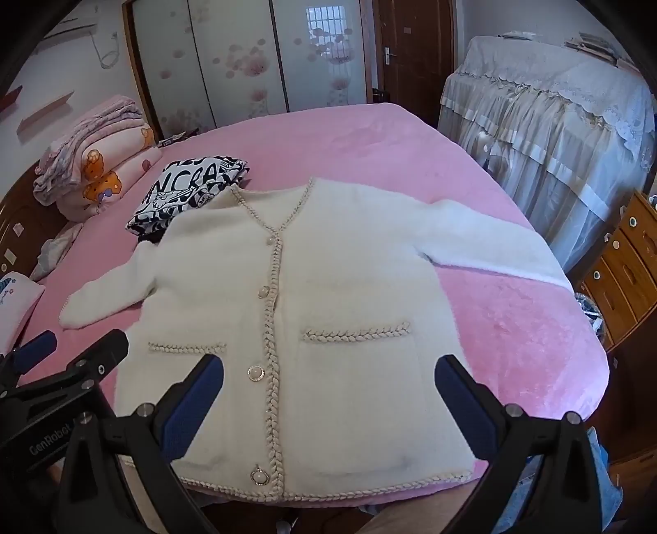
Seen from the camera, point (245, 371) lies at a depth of 29 centimetres.
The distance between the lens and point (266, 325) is 32 centimetres.
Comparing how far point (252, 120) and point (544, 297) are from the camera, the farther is point (252, 120).
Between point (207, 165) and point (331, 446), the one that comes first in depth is point (331, 446).
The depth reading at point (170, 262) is 44 centimetres.
